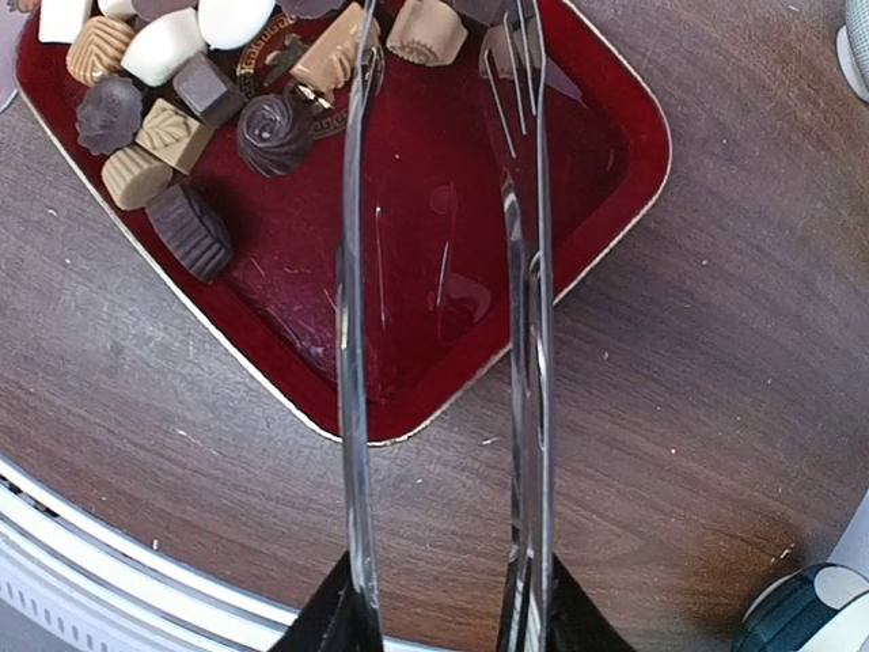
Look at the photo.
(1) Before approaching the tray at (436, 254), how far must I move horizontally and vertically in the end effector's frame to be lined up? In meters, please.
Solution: Move 0.004 m left and 0.044 m up.
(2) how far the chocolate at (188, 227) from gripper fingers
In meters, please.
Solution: It's 0.125 m.
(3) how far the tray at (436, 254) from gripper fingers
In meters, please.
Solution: It's 0.106 m.
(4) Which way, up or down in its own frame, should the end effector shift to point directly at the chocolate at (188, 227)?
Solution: Shift up.
